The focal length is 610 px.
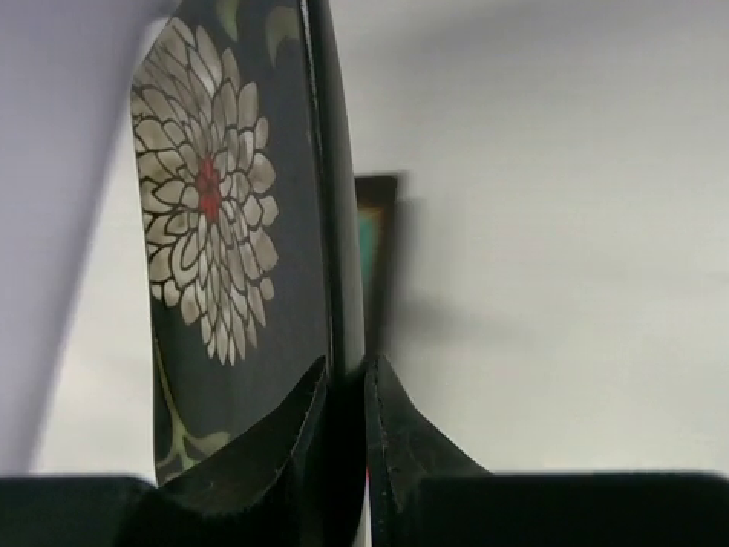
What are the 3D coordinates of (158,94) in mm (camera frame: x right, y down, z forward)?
(-79, -69, 234)

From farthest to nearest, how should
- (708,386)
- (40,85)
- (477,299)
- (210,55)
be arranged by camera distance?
(40,85) → (477,299) → (708,386) → (210,55)

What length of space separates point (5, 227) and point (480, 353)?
536 mm

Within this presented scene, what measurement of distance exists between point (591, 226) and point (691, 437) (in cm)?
12.9

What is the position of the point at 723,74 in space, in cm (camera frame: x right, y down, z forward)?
(20.0, -11.1, 33.4)

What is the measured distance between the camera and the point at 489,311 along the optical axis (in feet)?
1.25

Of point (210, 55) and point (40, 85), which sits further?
point (40, 85)

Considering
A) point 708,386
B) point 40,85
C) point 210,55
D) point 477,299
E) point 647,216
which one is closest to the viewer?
point 210,55

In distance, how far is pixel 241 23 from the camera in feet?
0.56

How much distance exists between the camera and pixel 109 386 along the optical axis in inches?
24.01

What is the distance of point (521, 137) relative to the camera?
400 millimetres

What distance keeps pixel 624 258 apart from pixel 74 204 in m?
0.60

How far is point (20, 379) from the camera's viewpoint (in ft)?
2.22

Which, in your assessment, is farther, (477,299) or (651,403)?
(477,299)

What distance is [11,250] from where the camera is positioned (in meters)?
0.65

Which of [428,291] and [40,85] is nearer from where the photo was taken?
[428,291]

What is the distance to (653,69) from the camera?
0.36 m

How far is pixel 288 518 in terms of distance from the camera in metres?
0.08

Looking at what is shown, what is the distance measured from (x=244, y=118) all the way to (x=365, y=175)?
28.0 cm

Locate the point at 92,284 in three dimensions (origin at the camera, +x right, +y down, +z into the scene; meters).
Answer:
(-0.302, 0.012, 0.674)

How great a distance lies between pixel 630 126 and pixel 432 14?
195mm

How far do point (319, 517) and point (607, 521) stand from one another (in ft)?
0.28

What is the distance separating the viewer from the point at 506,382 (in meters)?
0.36
